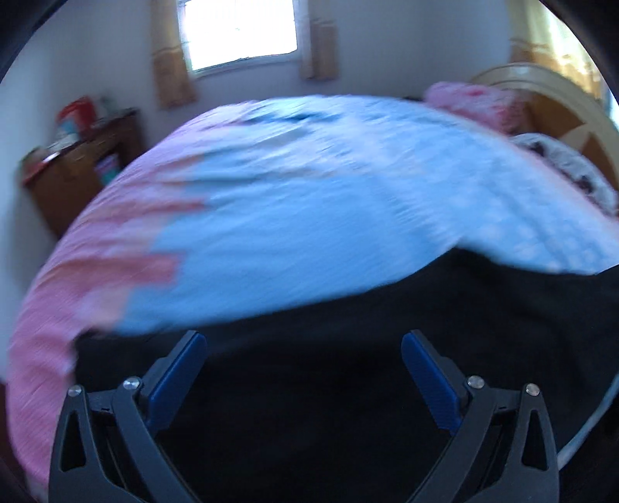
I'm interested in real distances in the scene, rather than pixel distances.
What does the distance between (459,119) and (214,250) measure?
1186 mm

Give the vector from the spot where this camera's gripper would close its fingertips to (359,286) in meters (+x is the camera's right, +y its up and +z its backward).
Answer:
(0.046, 0.017, -0.057)

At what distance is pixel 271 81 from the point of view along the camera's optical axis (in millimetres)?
1601

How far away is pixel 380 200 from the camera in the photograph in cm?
27.6

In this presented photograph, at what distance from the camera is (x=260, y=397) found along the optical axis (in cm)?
11.9

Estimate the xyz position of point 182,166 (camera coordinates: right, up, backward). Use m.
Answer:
(-0.213, 0.174, -0.357)

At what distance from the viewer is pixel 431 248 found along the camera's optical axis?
210 mm

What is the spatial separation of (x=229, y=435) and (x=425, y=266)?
0.194 metres

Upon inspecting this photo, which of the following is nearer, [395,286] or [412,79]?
[395,286]

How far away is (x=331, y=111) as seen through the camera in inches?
27.03

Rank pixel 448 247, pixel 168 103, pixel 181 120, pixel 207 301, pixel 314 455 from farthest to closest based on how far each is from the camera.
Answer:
pixel 181 120
pixel 168 103
pixel 448 247
pixel 207 301
pixel 314 455

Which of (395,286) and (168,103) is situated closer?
(395,286)

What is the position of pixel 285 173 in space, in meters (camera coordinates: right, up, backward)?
(-0.026, 0.135, -0.335)

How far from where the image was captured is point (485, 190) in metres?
0.296

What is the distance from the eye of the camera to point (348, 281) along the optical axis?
0.627 feet

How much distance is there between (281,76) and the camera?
1578 mm

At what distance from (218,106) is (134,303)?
7.157ft

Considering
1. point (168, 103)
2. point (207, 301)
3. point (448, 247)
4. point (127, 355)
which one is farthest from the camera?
point (168, 103)

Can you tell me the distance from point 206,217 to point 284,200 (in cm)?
9.8

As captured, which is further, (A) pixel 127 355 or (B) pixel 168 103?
(B) pixel 168 103

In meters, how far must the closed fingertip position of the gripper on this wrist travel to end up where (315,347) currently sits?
0.018

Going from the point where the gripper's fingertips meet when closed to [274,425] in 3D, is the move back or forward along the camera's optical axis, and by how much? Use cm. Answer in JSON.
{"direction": "back", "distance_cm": 2.1}

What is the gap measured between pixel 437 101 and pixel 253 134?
3.876 feet

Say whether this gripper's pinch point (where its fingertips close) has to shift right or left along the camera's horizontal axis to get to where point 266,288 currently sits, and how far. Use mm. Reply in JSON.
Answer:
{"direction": "left", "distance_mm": 29}

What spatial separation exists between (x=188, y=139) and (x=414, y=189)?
528 millimetres

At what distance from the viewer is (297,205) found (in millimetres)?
273

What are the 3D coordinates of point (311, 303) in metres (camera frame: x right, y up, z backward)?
(0.006, -0.029, -0.175)
